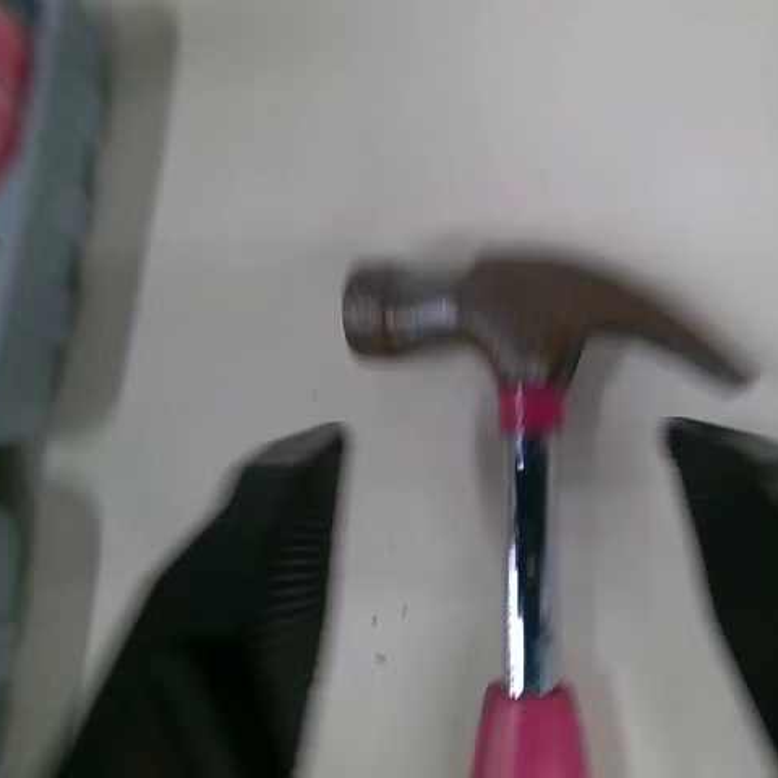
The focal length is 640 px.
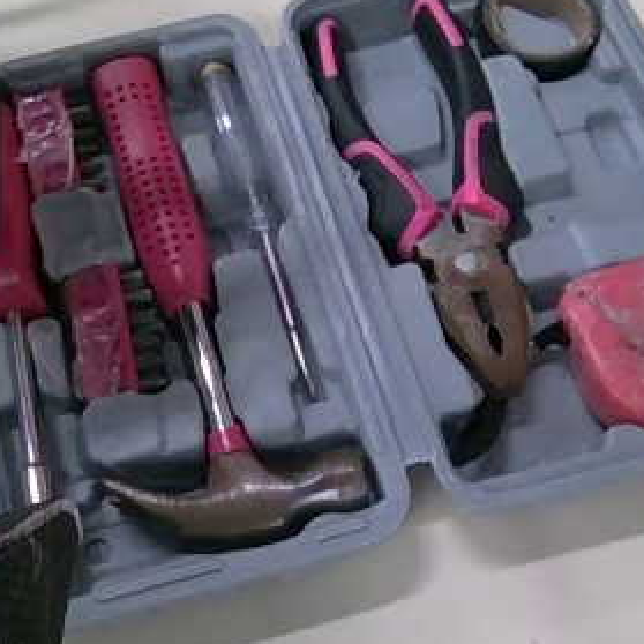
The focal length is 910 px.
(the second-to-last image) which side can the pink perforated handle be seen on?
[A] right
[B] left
A
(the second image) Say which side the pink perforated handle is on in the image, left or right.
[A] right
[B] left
B
